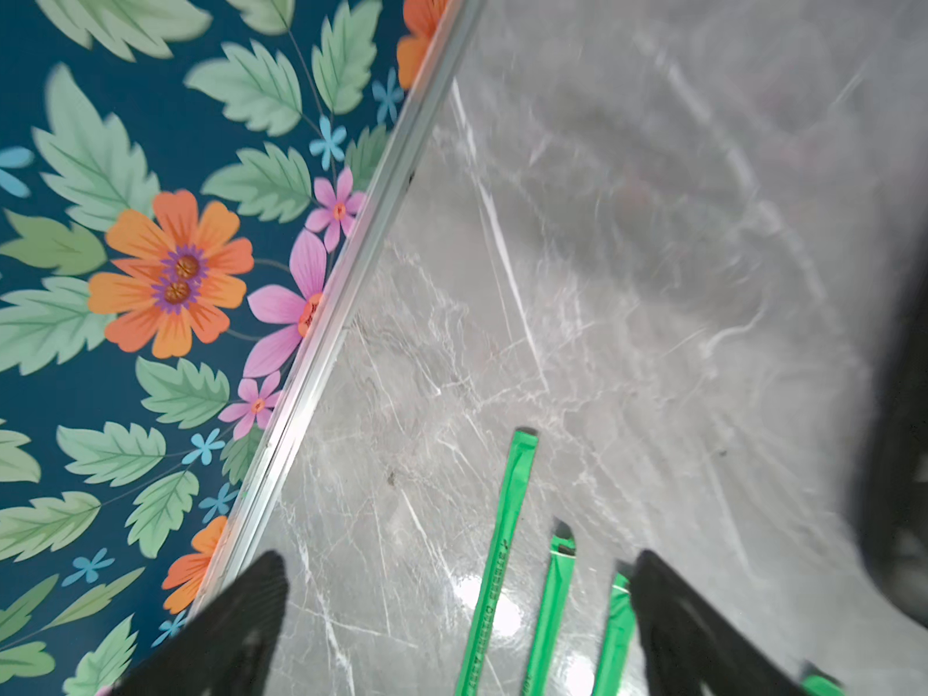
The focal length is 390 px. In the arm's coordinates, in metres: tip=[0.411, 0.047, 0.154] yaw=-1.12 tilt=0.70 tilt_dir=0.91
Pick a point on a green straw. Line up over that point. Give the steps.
Green straw: at (524, 445)
Where the gripper would land: (548, 479)
Offset right in the image ≈ -0.013 m
Offset up in the image ≈ 0.017 m
Image right, in the arm's axes = (cos(yaw), sin(yaw)) = (cos(-1.12), sin(-1.12)) = (0.436, -0.900)
Image up, in the arm's axes = (-sin(yaw), cos(yaw)) = (0.900, 0.436)
Move = offset right × image right + offset up × image up = -0.013 × (0.436, -0.900) + 0.017 × (0.900, 0.436) = (0.010, 0.019) m
New position = tip + move = (0.411, 0.047) + (0.010, 0.019) = (0.421, 0.066) m
Length of the move = √(0.010² + 0.019²) = 0.021 m
Lined up before the move (within 0.02 m)? 0.021 ≥ 0.02, so no
